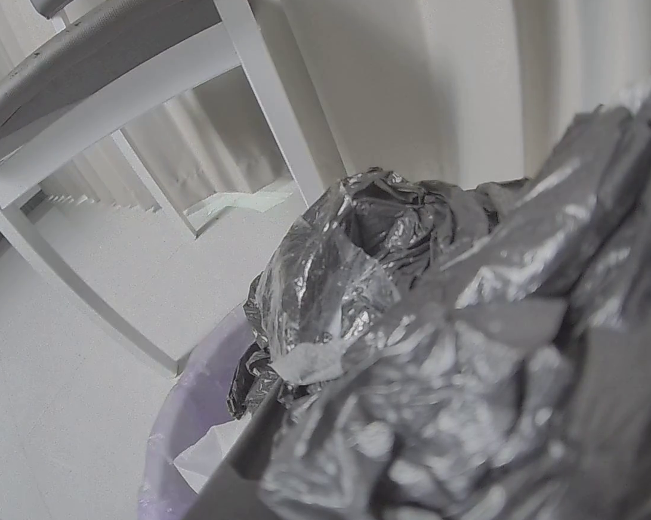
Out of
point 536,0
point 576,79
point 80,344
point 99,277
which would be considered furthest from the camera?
point 99,277

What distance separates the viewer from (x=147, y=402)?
0.442 m

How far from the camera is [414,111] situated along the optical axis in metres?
0.362

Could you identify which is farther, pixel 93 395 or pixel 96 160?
pixel 96 160

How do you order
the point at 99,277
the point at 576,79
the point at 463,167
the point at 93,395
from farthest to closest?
the point at 99,277, the point at 93,395, the point at 463,167, the point at 576,79

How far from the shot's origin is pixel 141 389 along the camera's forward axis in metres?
0.464

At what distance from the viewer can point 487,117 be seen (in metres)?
0.287

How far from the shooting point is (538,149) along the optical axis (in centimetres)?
29.1

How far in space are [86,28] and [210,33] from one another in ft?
0.313

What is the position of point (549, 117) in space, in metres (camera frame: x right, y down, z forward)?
(0.258, -0.152, 0.280)

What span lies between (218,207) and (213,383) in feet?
2.287

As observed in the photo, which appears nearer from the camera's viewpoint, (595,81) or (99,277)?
(595,81)

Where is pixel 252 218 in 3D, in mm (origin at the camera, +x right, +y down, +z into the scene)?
(-171, -95, 710)

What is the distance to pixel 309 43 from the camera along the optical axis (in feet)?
0.941

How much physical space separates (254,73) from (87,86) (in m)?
0.140

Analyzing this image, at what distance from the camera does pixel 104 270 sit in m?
0.805

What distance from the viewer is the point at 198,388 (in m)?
0.163

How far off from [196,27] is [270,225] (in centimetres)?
49.5

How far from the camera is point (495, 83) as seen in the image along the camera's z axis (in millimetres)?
247

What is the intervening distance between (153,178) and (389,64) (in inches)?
21.93

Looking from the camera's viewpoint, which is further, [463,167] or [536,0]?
[463,167]

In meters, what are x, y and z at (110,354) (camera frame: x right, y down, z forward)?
(-0.429, 0.206, 0.548)

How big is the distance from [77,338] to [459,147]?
883 mm
